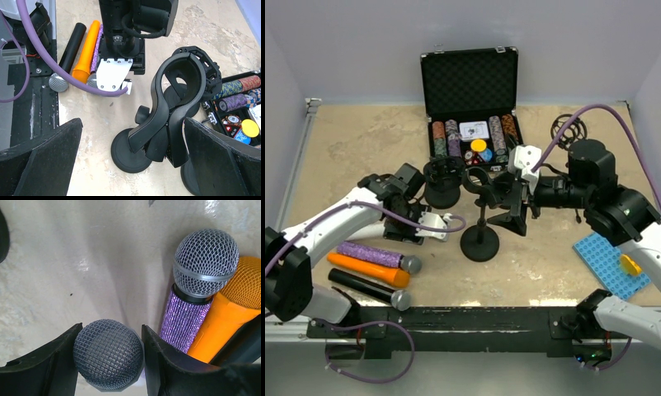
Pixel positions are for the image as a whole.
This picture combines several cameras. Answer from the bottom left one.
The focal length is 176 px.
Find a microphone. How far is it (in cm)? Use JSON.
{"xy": [108, 354], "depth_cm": 10.5}
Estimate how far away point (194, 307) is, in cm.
15.9
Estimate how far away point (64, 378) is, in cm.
9.5
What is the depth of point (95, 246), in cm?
17.9
